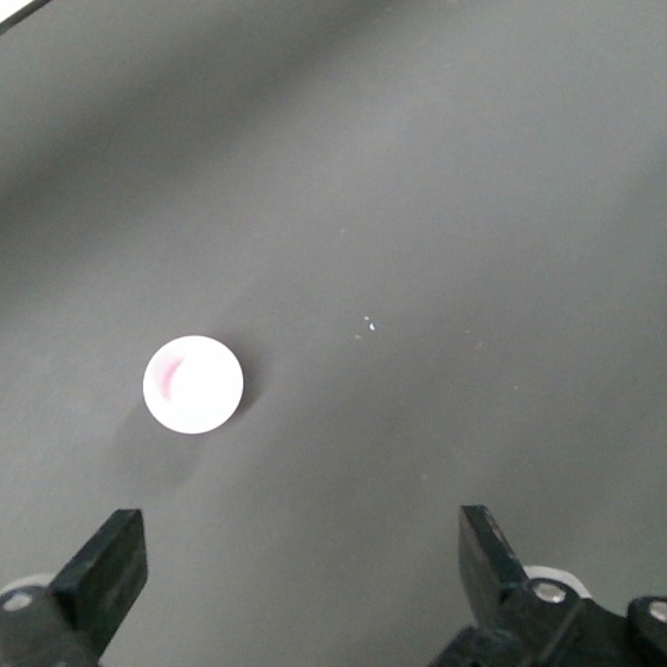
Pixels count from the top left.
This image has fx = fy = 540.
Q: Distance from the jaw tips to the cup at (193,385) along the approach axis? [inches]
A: 13.1 in
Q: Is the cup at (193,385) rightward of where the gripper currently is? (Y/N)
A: N
